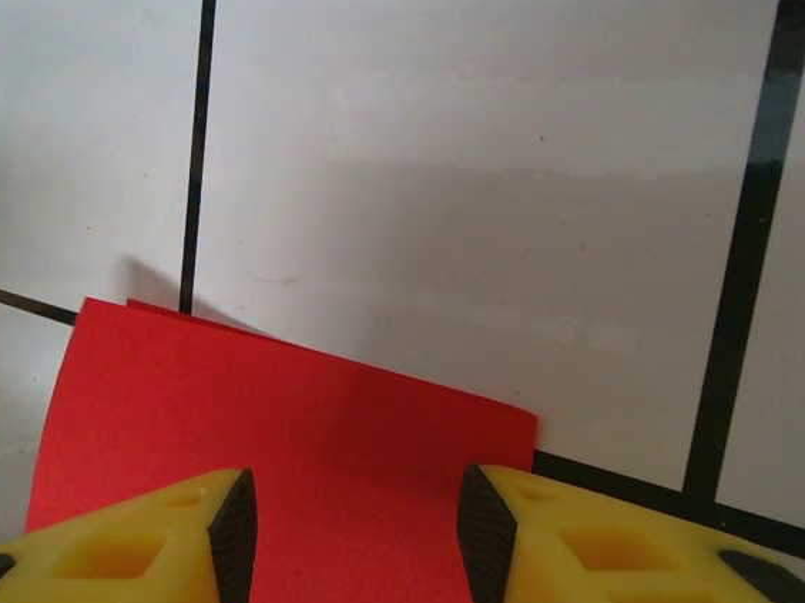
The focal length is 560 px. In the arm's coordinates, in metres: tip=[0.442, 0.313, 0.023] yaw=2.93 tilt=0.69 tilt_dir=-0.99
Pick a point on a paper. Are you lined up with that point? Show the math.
Paper: at (292, 425)
Spot straight below the gripper: (385, 480)
Error right in the image ≈ -0.019 m
Error up in the image ≈ 0.008 m
Image right, in the arm's axes = (cos(yaw), sin(yaw)) = (cos(2.93), sin(2.93)) = (-0.978, 0.210)
Image up, in the arm's axes = (-sin(yaw), cos(yaw)) = (-0.210, -0.978)
Move = error right * image right + error up * image up = -0.019 * (-0.978, 0.210) + 0.008 * (-0.210, -0.978) = (0.017, -0.012) m
Target = tip + move = (0.442, 0.313) + (0.017, -0.012) = (0.459, 0.301) m
Distance to move = sqrt(0.017^2 + (-0.012)^2) = 0.021 m
Lined up (within 0.02 m)? 0.021 >= 0.02, so no
